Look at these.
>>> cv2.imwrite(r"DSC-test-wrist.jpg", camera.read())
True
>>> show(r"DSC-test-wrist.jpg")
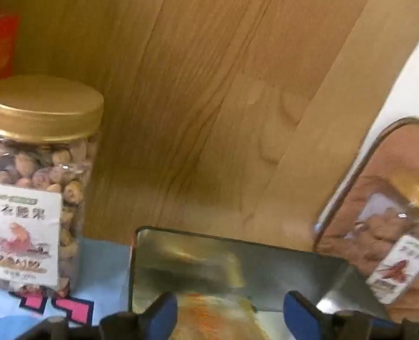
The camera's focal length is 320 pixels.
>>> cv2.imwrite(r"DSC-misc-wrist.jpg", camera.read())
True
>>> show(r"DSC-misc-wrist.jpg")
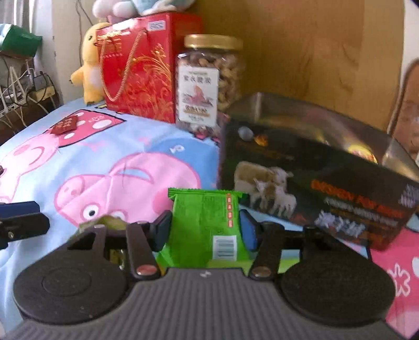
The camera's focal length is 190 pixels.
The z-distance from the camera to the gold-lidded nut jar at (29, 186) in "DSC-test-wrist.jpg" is 7 inches.
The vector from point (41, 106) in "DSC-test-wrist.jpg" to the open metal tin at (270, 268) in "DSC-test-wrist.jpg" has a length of 8 inches.
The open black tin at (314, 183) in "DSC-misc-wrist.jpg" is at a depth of 5 inches.
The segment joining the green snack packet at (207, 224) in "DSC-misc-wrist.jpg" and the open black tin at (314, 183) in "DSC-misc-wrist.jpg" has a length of 3 inches.
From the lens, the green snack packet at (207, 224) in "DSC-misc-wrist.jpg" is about 5 inches away.
